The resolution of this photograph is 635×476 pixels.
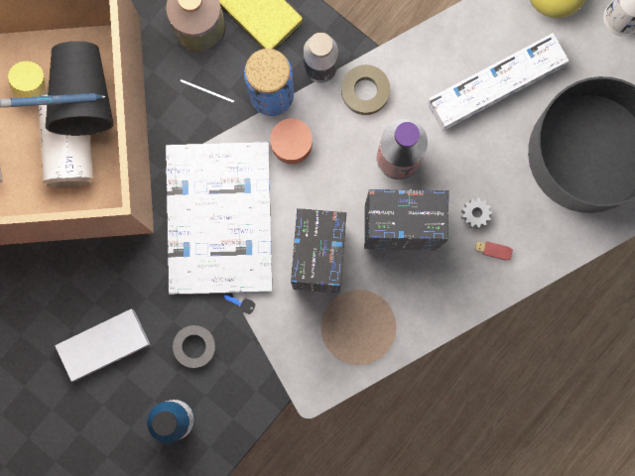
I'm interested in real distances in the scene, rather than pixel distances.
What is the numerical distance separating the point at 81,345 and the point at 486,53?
67.6 centimetres

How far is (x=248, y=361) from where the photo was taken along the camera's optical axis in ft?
5.760

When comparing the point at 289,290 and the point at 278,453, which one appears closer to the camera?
the point at 289,290

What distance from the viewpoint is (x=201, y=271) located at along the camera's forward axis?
5.752 ft

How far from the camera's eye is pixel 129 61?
1.653 meters

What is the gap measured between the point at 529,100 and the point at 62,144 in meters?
0.633

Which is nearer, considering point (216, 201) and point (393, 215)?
point (393, 215)

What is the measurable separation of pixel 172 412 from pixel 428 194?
0.421 m

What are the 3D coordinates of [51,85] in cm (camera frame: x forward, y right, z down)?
(166.8, -34.0, -19.4)

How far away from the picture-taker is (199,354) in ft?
5.764

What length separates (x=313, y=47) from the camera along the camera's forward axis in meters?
1.668

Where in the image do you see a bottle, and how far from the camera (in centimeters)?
(401, 149), 162.0 centimeters

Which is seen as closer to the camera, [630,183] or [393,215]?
[393,215]

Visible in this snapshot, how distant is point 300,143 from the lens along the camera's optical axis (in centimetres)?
174.7

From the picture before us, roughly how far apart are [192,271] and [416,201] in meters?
0.330

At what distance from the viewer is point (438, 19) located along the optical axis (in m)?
1.801

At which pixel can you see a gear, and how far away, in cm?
[480, 208], 175.3 cm

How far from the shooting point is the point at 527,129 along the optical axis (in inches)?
70.30

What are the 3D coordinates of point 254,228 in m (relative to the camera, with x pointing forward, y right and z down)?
(1.759, -0.085, -0.013)
